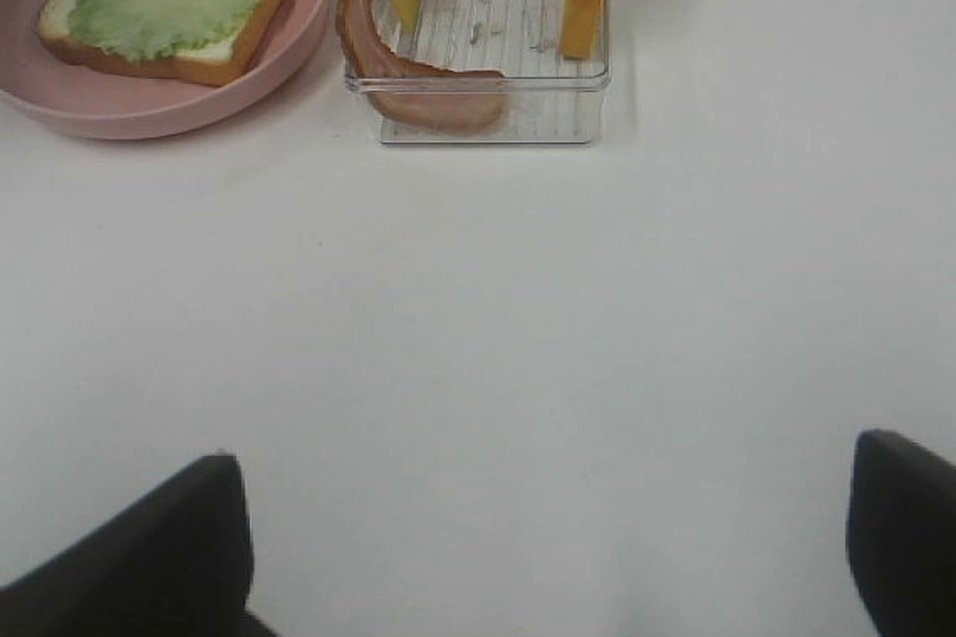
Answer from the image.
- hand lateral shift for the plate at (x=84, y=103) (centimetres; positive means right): -23.9
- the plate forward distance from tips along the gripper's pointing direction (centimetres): 37.1
